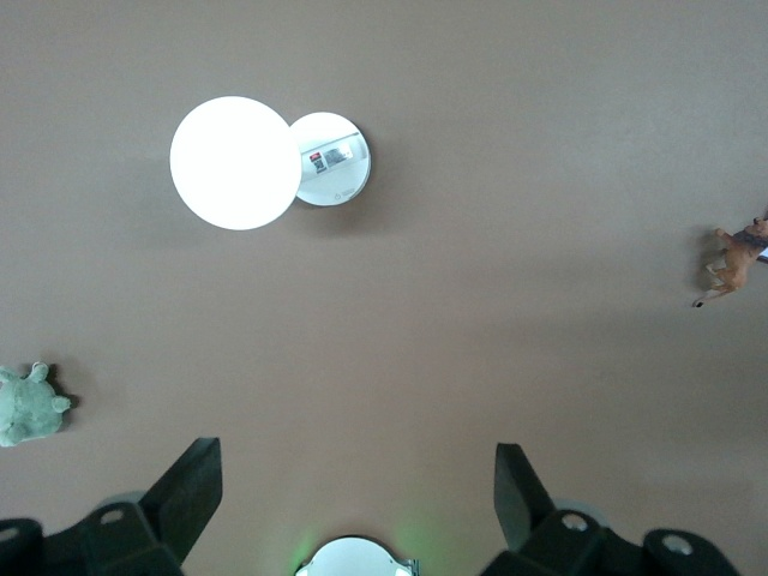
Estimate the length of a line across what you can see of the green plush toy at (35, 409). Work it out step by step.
Real span: about 10.7 cm
Edge pixels: (35, 364), (35, 437)
Span in the image = 437 - 364 = 73 px
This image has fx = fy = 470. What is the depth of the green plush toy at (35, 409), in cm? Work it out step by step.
Depth = focal length * real span / span in the image = 470 * 10.7 / 73 = 68.9 cm
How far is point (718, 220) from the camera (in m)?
0.633
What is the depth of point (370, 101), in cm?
61.7
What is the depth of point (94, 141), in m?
0.637
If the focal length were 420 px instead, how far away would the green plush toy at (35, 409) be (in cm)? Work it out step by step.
Depth = focal length * real span / span in the image = 420 * 10.7 / 73 = 61.6 cm
